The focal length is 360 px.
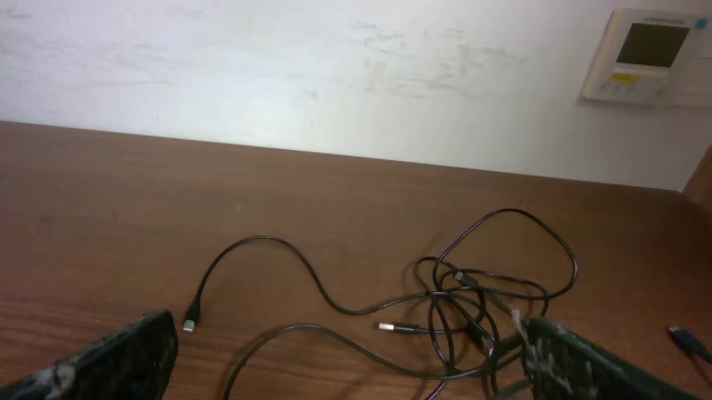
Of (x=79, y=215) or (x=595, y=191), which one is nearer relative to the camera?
(x=79, y=215)

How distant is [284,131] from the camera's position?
61.5 cm

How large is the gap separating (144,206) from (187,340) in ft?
0.73

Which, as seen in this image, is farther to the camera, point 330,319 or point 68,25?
point 68,25

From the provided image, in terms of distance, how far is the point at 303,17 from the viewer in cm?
52.6

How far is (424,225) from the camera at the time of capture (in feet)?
1.49

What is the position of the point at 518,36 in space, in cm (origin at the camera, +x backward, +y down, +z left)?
(-52.3, -23.8, -24.3)

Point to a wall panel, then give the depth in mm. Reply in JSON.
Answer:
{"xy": [652, 56], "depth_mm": 521}

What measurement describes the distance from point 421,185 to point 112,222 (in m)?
0.40

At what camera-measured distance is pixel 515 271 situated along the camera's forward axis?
15.38 inches

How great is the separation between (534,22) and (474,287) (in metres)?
0.40

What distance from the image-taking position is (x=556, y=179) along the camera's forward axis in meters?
0.62

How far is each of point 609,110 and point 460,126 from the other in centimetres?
23.2

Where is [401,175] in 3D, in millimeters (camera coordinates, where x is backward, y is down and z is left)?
(-577, -38, -77)

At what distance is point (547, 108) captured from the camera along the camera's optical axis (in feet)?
1.88

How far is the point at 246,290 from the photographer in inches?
13.05

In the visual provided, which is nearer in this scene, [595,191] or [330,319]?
[330,319]

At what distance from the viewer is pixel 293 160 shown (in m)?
0.59

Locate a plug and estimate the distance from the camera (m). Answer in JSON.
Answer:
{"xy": [190, 326], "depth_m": 0.289}

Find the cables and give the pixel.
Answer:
(462, 300)
